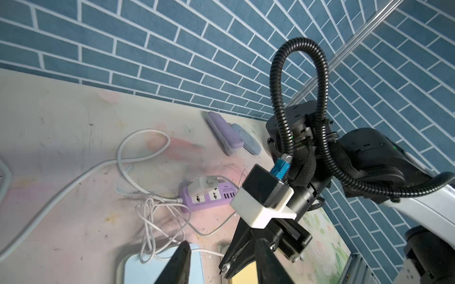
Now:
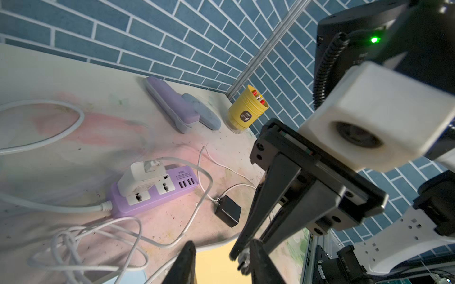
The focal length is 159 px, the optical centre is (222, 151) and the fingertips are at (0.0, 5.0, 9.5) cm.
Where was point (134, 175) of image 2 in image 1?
[201, 184]
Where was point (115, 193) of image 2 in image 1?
[186, 194]
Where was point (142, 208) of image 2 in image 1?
[199, 207]
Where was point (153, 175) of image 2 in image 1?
[211, 186]
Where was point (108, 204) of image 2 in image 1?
[180, 200]
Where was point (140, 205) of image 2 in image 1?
[198, 204]
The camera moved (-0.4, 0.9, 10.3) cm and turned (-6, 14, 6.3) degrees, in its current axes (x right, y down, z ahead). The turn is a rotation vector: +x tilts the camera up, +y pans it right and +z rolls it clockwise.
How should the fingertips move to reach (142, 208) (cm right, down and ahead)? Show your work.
Match in image 1: (199, 207)
Lens distortion: small
Corrected for the turn = (199, 207) rotated by (6, -14, -6.3) degrees = (164, 196)
Parallax in x = 164 - 142 = 22 px
Pixels from centre = 164 - 222 = -58 px
Depth = (focal length · move right - pixels from centre · move ahead) / parallax = (159 · (-0.4) - (-58) · 10.3) / 22 = (-63.6 - (-597.4)) / 22 = 533.8 / 22 = 24.3 cm
Right of the camera ≈ -12.1 cm
Down from the camera ≈ 8.0 cm
Offset = (right, down, depth) - fingertips = (-12.1, 8.0, 24.3) - (0.0, 5.0, 9.5) = (-12.1, 3.0, 14.8) cm
Would the fingertips close on that exact spot? no
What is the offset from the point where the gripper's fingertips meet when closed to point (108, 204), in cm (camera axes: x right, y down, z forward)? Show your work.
Match in image 1: (180, 200)
Lens distortion: small
Corrected for the turn = (180, 200) rotated by (6, -14, -6.3) degrees = (142, 193)
Parallax in x = 142 - 108 = 34 px
Pixels from centre = 142 - 222 = -80 px
Depth = (focal length · move right - pixels from centre · move ahead) / parallax = (159 · (-0.4) - (-80) · 10.3) / 34 = (-63.6 - (-824)) / 34 = 760.4 / 34 = 22.4 cm
Right of the camera ≈ -16.1 cm
Down from the camera ≈ 6.9 cm
Offset = (right, down, depth) - fingertips = (-16.1, 6.9, 22.4) - (0.0, 5.0, 9.5) = (-16.1, 1.9, 12.9) cm
Would the fingertips close on that exact spot? no
